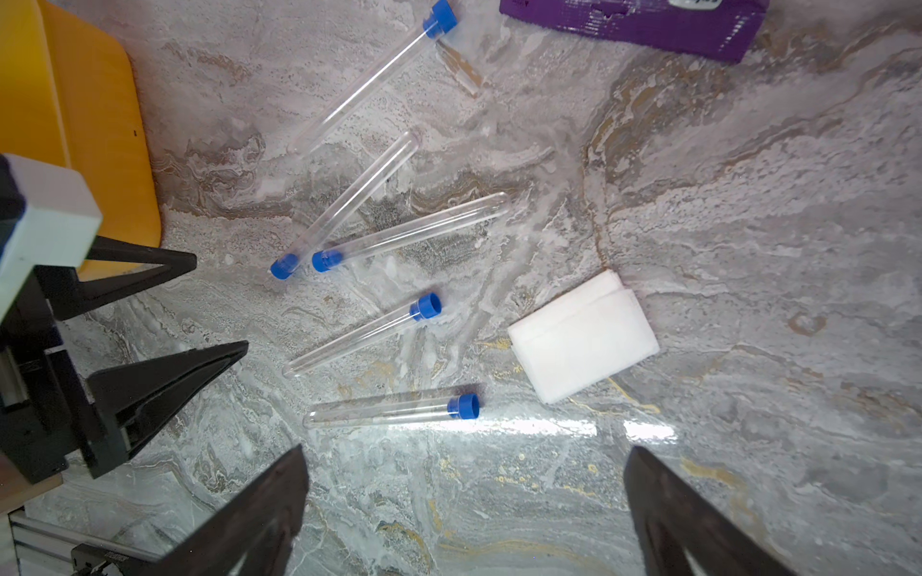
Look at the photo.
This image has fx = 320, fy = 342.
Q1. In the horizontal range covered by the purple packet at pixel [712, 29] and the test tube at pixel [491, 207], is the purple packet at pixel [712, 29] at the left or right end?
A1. right

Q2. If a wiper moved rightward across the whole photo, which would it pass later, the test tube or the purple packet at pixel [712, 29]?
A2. the purple packet

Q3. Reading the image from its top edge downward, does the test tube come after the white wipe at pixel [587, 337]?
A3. no

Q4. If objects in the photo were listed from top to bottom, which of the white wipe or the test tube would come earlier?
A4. the test tube

